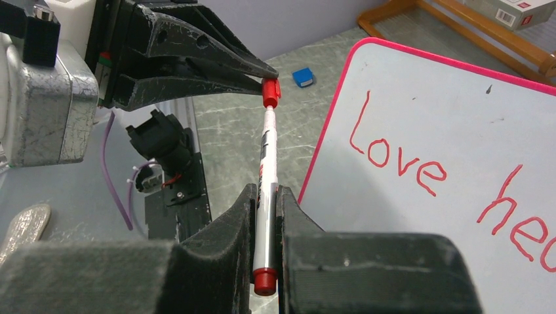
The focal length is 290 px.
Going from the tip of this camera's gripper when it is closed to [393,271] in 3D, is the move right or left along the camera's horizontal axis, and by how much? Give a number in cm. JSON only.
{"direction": "right", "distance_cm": 1.8}

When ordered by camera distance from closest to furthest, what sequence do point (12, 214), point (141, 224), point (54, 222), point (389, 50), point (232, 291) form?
point (232, 291), point (389, 50), point (141, 224), point (54, 222), point (12, 214)

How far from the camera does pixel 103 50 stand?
0.15 metres

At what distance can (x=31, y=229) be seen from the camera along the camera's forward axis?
0.57 m

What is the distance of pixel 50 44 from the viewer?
97 mm

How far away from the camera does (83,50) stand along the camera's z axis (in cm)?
14.5

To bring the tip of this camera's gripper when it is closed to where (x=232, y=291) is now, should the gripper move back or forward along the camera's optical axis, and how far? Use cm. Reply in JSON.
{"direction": "back", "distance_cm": 8.5}

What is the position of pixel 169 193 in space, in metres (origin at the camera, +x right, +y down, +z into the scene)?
(-0.222, 0.075, 0.555)

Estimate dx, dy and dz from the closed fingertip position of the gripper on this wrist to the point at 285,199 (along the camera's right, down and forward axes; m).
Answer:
(0.007, 0.000, -0.027)

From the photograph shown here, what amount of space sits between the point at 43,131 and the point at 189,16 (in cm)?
12.3

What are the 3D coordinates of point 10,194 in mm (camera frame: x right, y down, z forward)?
(-645, 92, 667)

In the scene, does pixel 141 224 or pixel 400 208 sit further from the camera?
pixel 141 224

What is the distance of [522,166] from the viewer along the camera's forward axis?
0.769 ft

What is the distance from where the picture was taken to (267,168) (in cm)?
15.4

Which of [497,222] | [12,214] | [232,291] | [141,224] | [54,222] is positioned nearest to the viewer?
[232,291]

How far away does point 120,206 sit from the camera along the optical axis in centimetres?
55.8

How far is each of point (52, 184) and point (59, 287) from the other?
0.82 meters

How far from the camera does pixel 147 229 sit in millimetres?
525

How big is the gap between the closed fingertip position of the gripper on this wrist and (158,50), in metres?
0.10

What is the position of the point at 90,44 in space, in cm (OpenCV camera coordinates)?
(-9.9, -5.8, 14.5)

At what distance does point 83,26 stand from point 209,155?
479 mm

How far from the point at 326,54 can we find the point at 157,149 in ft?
1.61

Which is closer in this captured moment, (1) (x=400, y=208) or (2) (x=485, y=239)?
(2) (x=485, y=239)

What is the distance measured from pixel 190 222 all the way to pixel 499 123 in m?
0.47

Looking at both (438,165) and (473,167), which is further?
(438,165)

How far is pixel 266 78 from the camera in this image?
0.737 feet

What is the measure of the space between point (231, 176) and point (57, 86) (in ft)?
1.55
